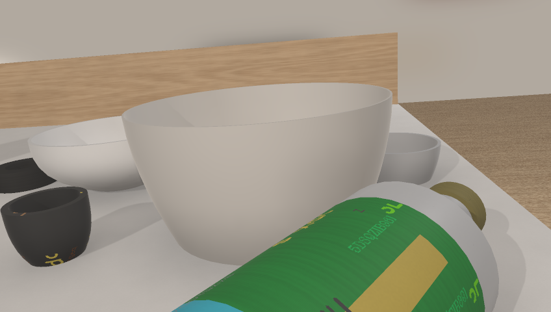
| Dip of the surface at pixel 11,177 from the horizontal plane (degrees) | 90 |
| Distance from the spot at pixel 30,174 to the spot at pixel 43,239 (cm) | 18.7 |
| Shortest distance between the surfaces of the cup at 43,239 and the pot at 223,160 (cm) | 3.5 |
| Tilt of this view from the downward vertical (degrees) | 75 |
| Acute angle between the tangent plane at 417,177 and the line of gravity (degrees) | 18 |
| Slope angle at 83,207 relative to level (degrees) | 89 |
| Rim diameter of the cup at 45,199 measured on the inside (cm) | 3.9 |
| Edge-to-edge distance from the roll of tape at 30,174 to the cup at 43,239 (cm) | 14.1 |
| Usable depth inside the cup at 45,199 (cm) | 2.9 |
